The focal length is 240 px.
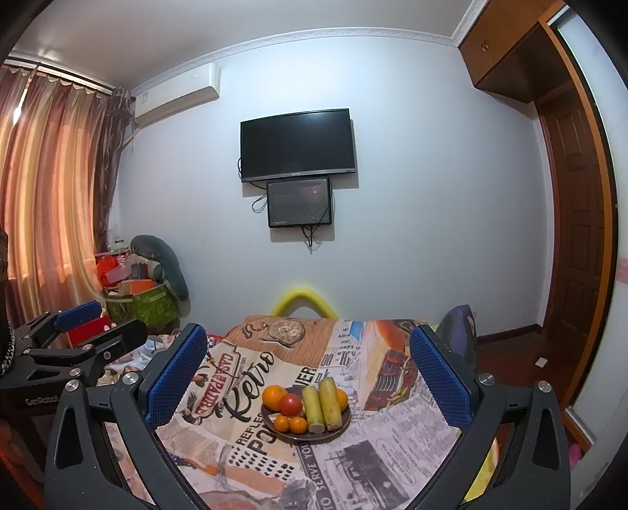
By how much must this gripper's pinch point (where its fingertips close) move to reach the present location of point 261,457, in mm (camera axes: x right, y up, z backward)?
(-84, -327, -203)

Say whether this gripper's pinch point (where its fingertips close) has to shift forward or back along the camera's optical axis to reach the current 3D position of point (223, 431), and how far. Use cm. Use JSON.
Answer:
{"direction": "forward", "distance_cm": 26.5}

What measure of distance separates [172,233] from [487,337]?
2.629 metres

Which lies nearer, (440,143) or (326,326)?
(326,326)

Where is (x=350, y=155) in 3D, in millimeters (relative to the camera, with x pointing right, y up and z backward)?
(266, 637, -1369)

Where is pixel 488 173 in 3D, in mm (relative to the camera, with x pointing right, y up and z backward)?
(1304, 621, -1299)

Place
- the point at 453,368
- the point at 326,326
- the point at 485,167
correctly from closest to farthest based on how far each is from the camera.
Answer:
1. the point at 453,368
2. the point at 326,326
3. the point at 485,167

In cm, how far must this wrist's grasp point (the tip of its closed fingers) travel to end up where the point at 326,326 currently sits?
75.8

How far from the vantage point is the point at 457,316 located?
1.316m

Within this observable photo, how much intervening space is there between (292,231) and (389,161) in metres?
0.780

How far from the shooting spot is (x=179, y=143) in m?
1.567

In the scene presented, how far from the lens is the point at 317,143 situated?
1380mm

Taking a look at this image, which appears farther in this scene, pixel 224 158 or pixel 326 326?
pixel 224 158

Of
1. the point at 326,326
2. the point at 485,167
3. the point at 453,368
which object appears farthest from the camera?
the point at 485,167

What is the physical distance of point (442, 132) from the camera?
4.295 feet

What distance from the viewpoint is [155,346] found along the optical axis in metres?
0.760

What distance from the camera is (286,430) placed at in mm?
383

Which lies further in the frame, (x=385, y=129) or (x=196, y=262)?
(x=196, y=262)

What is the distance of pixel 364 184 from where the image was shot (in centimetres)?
144.7

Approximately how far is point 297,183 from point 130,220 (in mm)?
1529

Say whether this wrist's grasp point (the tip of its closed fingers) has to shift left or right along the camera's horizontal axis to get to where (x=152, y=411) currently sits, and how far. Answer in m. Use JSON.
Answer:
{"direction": "left", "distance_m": 0.058}

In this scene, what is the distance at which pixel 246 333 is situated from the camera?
78.1cm

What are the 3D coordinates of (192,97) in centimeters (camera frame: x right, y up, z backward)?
(-88.2, 125.3, -141.3)

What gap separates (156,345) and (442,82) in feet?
7.685

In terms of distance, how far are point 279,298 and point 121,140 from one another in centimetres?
203.9

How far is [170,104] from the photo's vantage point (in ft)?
4.671

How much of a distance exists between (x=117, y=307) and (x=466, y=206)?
99.64 inches
